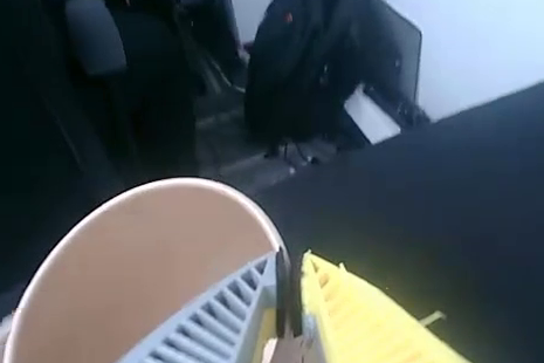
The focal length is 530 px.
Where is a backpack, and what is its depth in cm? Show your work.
Pixel: (303, 74)
Endpoints: (252, 45), (357, 47)
Span in pixels = √((357 − 252)² + (47 − 45)²) = 105 px
Physical span ≈ 32.6 cm
Depth = focal length × physical span / span in pixels = 530 × 32.6 / 105 = 164.6 cm
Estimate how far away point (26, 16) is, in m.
0.657
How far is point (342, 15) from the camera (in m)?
1.449
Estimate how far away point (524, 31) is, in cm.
102.3
